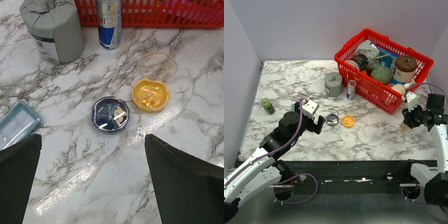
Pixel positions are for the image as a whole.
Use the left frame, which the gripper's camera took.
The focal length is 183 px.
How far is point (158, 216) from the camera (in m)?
0.297
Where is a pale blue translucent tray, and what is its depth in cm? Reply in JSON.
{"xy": [9, 127], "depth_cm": 36.2}
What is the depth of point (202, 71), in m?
0.395
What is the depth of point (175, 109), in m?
0.365
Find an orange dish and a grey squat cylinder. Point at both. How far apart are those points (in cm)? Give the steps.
Orange dish: at (150, 94), depth ≈ 37.2 cm
Grey squat cylinder: at (53, 30), depth ≈ 32.8 cm
Gap in the image plane ≈ 21.8 cm
Depth gap = 37.2 - 32.8 = 4.4 cm
Straight-line distance = sqrt(gap in the image plane^2 + depth gap^2) = sqrt(21.8^2 + 4.4^2) = 22.2 cm
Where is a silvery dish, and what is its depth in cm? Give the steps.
Pixel: (110, 114)
Opposite edges: (91, 114), (129, 114)
Size in pixels = 129 - 91 = 38 px
Physical size ≈ 7.3 cm
Distance from the camera = focal length * physical size / size in pixels = 183 * 7.3 / 38 = 35.2 cm
